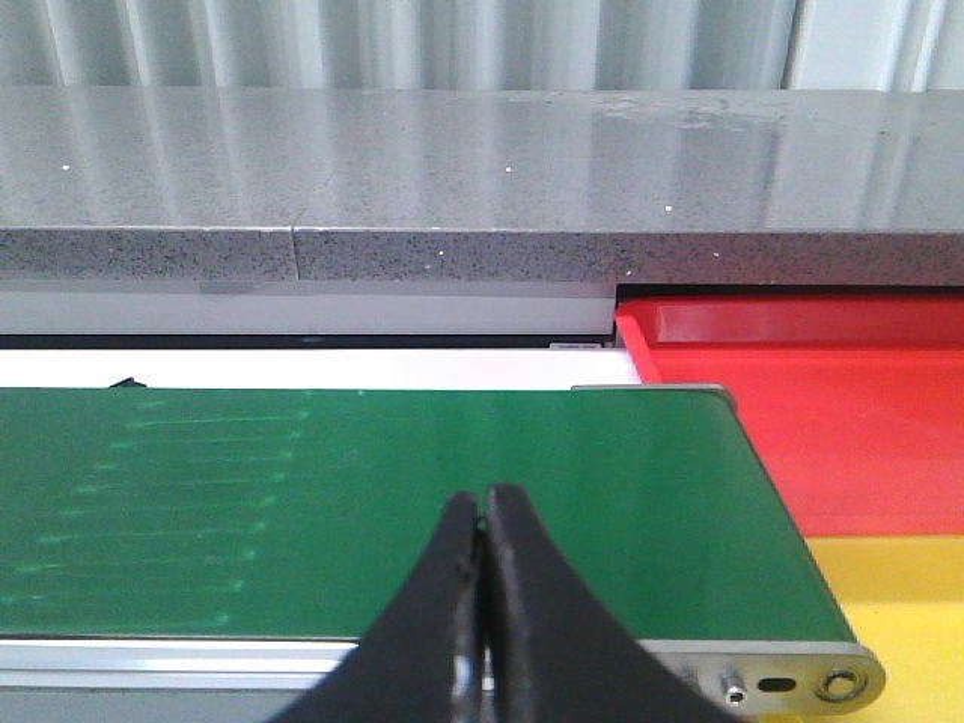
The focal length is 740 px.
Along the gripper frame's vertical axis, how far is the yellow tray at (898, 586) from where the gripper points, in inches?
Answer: 5.7 in down
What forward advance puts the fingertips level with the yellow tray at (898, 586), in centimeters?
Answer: 17.5 cm
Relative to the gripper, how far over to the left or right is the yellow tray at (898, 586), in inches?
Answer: 7.1 in to the right
